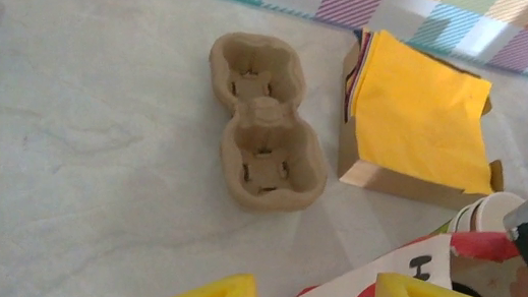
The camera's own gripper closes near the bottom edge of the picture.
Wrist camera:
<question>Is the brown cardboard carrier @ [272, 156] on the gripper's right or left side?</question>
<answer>Left.</answer>
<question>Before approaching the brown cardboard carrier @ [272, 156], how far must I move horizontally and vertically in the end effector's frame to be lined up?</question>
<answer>Left 0.046 m, then down 0.139 m.</answer>
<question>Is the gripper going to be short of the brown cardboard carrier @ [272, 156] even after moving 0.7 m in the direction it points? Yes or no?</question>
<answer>No.</answer>
